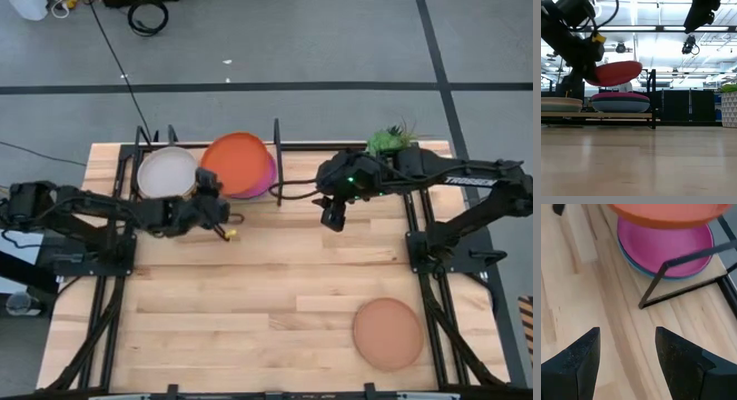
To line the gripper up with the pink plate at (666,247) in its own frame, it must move 0.034 metres up.
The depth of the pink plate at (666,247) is 0.355 metres.
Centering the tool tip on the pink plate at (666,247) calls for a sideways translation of 0.093 metres right.
